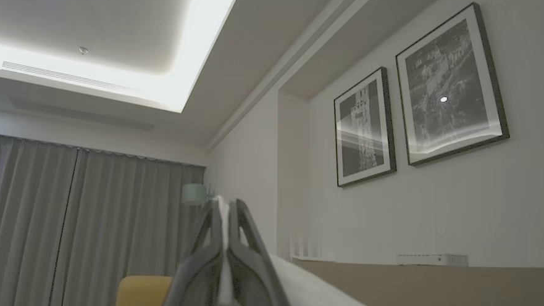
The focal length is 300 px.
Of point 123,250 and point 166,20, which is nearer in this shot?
point 166,20

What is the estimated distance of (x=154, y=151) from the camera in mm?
3645

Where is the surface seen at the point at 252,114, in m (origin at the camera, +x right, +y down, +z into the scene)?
(-0.182, -0.343, 2.793)

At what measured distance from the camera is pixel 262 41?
2.335m

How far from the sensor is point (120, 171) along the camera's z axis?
11.053 feet

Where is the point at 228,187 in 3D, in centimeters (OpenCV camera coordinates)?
(-43.0, 35.1, 299.4)

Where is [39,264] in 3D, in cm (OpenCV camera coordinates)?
(-235.6, 113.0, 263.9)

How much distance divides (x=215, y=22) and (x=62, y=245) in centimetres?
267.7

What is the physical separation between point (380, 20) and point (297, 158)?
3.211 feet

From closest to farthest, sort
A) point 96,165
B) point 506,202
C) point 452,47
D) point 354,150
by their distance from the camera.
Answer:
point 506,202 < point 452,47 < point 354,150 < point 96,165

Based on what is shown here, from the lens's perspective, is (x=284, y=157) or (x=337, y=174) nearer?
(x=337, y=174)

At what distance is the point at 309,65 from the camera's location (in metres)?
2.163

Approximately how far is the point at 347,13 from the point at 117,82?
2144mm

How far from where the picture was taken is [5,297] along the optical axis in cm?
239.5

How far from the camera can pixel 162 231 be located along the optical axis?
3407mm

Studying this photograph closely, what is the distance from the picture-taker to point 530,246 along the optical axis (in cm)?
106.4

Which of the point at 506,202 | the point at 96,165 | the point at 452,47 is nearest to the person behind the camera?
the point at 506,202

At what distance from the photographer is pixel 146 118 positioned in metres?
3.296

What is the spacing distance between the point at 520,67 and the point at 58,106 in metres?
3.630

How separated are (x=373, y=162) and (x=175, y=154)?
268.6cm

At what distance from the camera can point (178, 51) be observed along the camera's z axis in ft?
8.228

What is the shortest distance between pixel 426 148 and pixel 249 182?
1.394 metres

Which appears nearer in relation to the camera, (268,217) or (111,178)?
(268,217)
